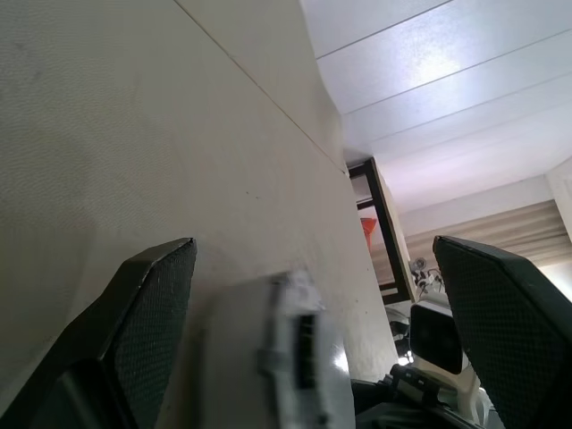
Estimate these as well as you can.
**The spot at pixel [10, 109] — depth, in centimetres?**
About 9 centimetres.

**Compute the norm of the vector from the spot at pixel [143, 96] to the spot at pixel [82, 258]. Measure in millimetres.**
About 76 millimetres.

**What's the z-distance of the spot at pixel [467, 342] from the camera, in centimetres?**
About 9 centimetres.

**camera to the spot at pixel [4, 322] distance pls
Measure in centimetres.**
About 8 centimetres.

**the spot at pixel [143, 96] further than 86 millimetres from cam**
Yes.

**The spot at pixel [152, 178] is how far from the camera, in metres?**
About 0.13 metres.

